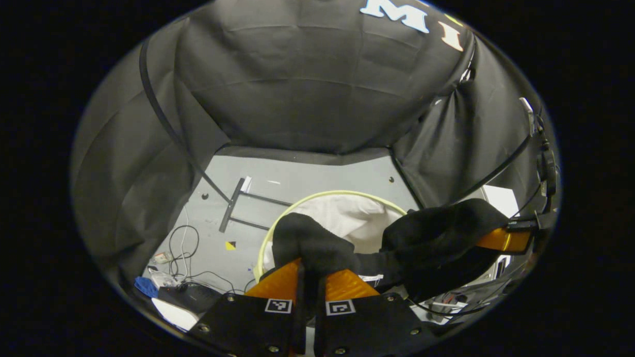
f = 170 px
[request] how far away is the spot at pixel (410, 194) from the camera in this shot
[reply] 106.0cm
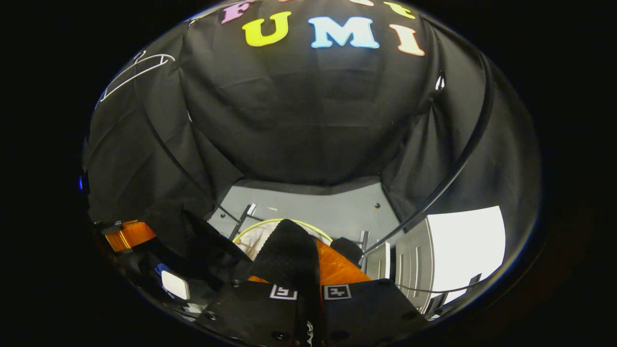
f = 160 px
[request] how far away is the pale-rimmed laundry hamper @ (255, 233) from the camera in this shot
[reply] 50.1cm
